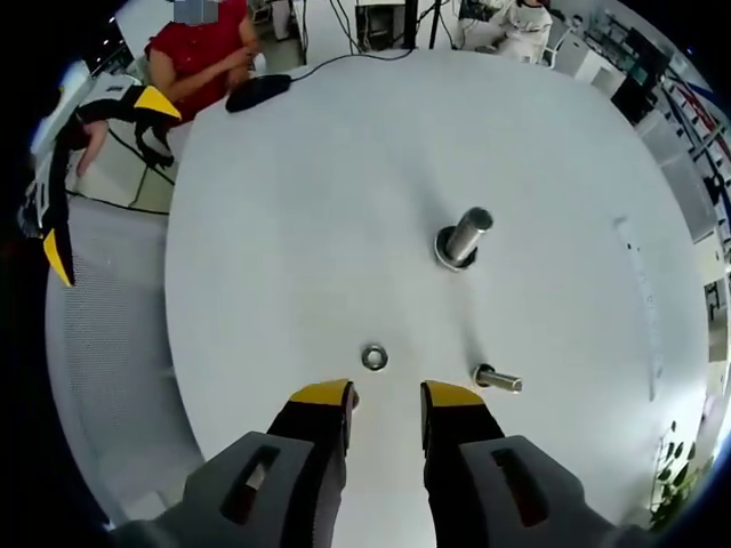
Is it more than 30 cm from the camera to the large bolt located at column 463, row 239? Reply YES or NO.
NO.
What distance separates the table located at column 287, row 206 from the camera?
Approximately 21.7 cm.
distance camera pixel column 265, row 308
Approximately 19.2 cm.
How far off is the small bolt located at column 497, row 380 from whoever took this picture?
Approximately 14.0 cm.
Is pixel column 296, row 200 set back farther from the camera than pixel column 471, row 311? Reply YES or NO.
YES.
